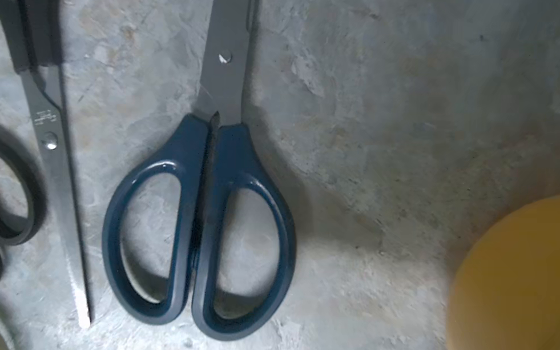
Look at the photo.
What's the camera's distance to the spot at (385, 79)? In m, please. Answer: 0.14 m
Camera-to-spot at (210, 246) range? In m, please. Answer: 0.14 m
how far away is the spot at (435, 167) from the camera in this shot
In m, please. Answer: 0.14 m
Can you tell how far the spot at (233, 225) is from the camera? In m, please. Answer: 0.14 m
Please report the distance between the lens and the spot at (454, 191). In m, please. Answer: 0.14 m
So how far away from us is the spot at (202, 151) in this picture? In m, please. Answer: 0.13 m
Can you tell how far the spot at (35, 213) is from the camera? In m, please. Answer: 0.14 m
